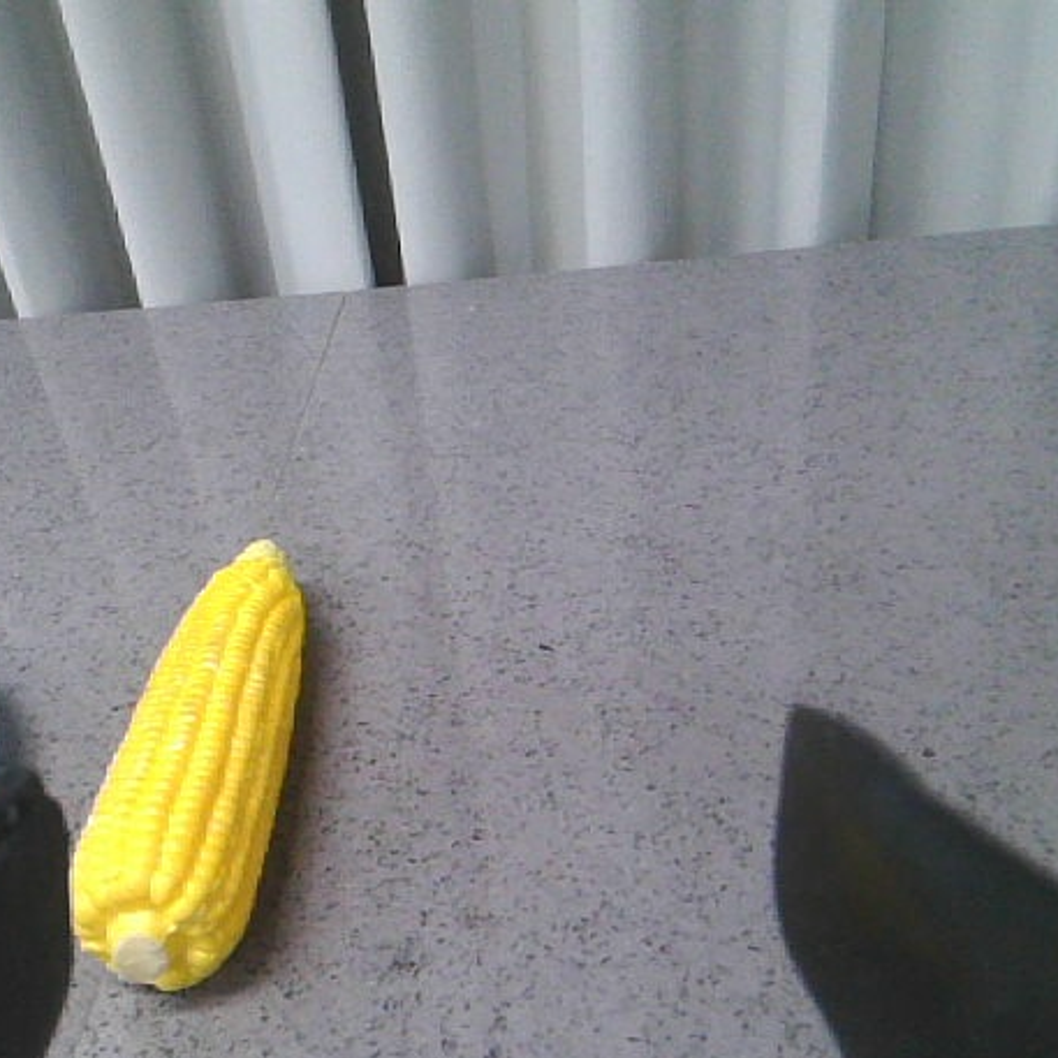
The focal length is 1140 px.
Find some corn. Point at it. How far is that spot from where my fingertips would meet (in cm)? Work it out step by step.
Where the fingertips would meet: pixel (436, 841), depth ≈ 11.7 cm
Corn: pixel (170, 855), depth ≈ 29.0 cm
Forward = object depth − fingertip depth = 29.0 − 11.7 = 17.3 cm
Right of the fingertips ≈ -6.3 cm
Down from the fingertips ≈ 5.1 cm
Distance = √(forward² + right² + down²) = √(17.3² + (-6.3)² + 5.1²) = 19.1 cm
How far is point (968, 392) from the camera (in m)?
0.517
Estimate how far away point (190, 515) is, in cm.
51.8
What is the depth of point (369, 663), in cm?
41.4
